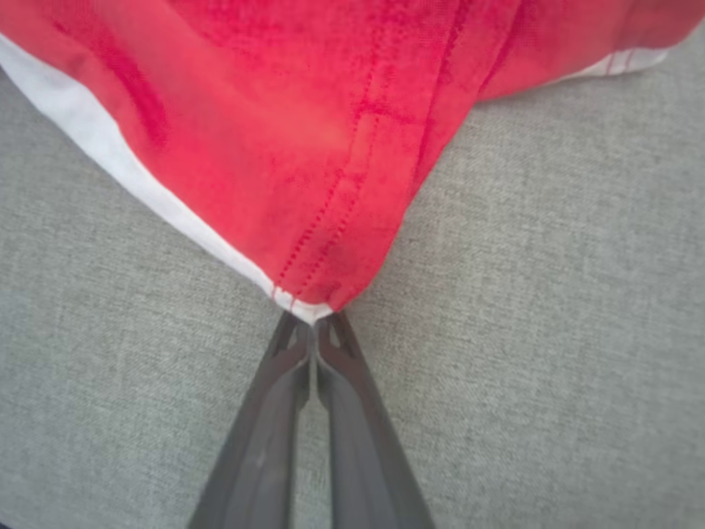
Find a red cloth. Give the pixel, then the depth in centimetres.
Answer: 296,131, 9.8 cm
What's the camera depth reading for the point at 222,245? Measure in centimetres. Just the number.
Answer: 9.8
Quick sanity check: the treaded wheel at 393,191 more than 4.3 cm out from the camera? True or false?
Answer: Not in view
